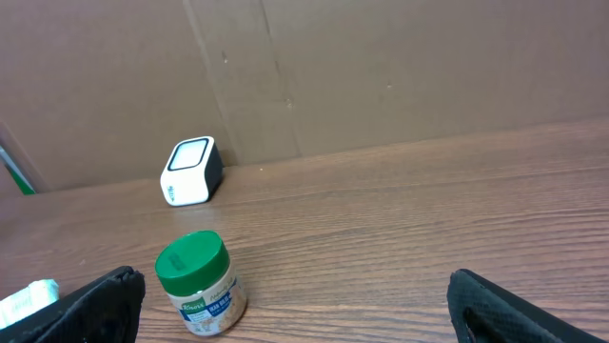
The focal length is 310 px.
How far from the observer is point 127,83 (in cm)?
66.6

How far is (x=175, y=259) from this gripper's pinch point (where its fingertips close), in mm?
233

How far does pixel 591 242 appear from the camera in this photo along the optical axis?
11.80 inches

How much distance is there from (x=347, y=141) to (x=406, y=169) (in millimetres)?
155

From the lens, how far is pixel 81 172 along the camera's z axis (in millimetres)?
833

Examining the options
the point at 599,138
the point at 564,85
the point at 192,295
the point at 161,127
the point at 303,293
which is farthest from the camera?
the point at 161,127

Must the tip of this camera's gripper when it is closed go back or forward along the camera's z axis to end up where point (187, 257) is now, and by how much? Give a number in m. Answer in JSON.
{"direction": "forward", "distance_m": 0.194}

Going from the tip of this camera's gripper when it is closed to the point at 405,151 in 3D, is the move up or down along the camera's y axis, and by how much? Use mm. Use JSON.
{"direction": "up", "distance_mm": 70}

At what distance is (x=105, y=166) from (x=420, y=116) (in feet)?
2.538

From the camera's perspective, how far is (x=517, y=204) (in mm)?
372

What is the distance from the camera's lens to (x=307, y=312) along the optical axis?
30.5cm

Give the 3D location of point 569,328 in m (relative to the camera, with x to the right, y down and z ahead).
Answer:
(0.053, 0.031, 0.060)

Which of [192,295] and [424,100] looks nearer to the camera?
[192,295]

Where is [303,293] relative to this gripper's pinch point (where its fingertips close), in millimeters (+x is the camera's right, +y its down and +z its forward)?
(2, 96, 231)

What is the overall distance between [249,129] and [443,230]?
43.4 centimetres

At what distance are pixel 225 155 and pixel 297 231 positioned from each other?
34.3 centimetres

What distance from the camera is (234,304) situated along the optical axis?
0.973 ft

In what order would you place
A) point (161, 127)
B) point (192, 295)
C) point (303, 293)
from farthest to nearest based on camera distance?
point (161, 127) → point (303, 293) → point (192, 295)

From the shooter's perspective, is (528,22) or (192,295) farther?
(528,22)

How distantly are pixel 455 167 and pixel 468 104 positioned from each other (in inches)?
5.79

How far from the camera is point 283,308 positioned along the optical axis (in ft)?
1.034

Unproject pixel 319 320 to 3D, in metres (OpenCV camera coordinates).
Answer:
(0.017, 0.143, 0.293)

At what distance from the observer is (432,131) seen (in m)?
0.586

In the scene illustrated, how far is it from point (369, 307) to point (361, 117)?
38.7 cm

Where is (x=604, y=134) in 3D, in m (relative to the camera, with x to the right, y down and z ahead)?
(0.460, -0.053, 0.465)

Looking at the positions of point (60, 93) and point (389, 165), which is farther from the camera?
point (60, 93)

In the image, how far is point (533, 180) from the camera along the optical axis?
15.98 inches
